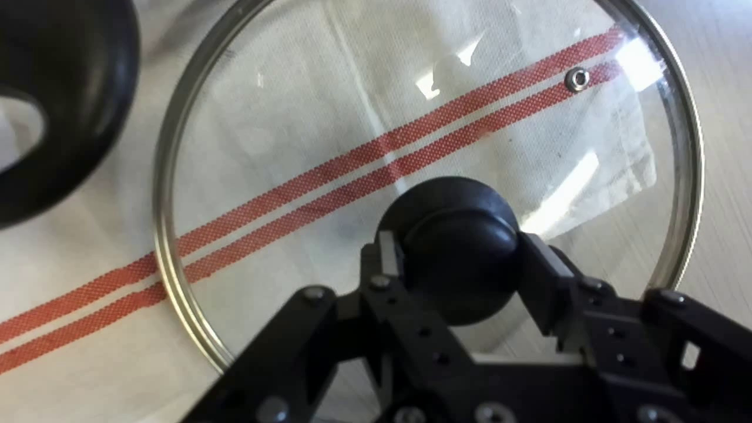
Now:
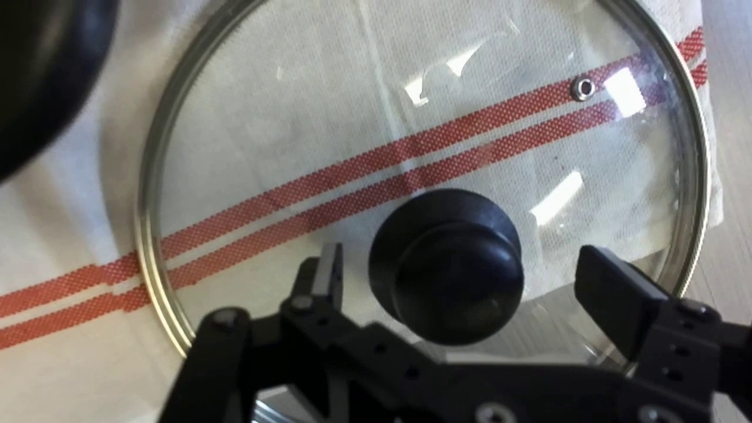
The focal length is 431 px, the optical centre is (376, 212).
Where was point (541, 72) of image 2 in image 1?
[492, 71]
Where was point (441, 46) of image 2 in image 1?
[409, 54]
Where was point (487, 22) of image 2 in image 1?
[444, 33]
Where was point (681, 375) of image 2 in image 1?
on the gripper
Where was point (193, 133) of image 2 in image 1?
[201, 144]
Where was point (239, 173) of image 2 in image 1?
[243, 176]
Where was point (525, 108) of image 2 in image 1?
[482, 102]
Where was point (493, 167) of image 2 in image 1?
[459, 153]
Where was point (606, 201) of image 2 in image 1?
[556, 175]
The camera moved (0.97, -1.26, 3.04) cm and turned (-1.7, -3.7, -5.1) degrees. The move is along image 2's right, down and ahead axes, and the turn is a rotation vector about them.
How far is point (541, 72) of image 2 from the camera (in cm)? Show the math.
Same point in image 1: (492, 71)
Lens distortion: small
With the camera's turn undone = (492, 71) rotated by (1.7, 3.7, 5.1) degrees = (537, 66)
Disparity in y = 66 − 72 = -6 px, too small to triangulate
Depth ≈ 18.4 cm
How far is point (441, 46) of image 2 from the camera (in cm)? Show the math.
Same point in image 1: (409, 54)
Lens distortion: small
With the camera's turn undone = (409, 54) rotated by (1.7, 3.7, 5.1) degrees = (452, 43)
Disparity in x = 452 − 441 = 11 px
Pixels from centre = 452 − 376 = 76 px
Depth = (focal length × move right − pixels from centre × move ahead) ÷ disparity = (431 × 0.97 − 76 × 3.04) ÷ 11 = (418.07 − 231.04) ÷ 11 = 187.03 ÷ 11 = 17.0 cm
